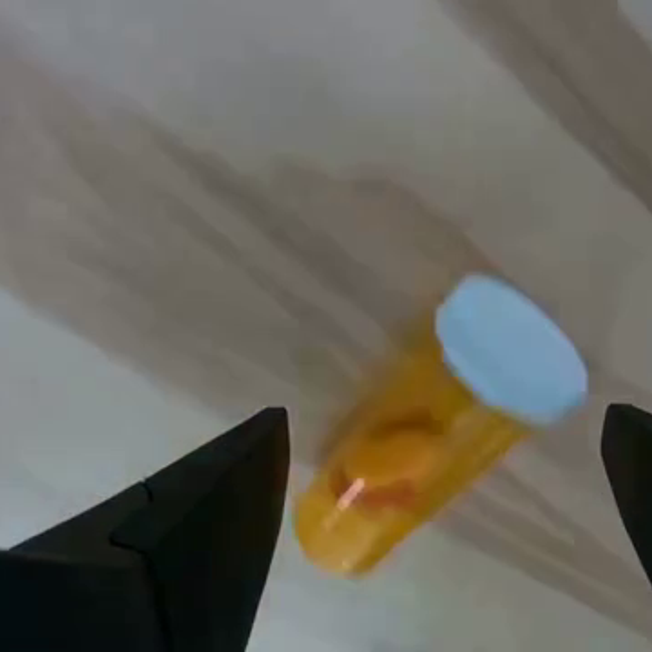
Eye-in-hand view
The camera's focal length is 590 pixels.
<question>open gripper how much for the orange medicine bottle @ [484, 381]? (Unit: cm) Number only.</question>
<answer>2.7</answer>
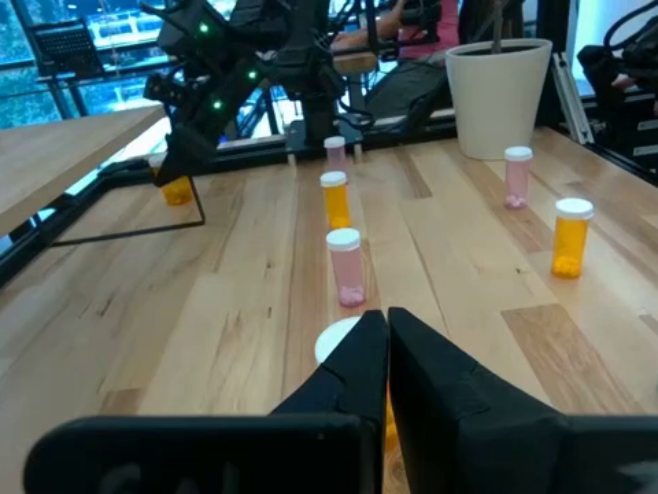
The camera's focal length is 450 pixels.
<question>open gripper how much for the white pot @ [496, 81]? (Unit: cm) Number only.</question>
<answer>11.2</answer>
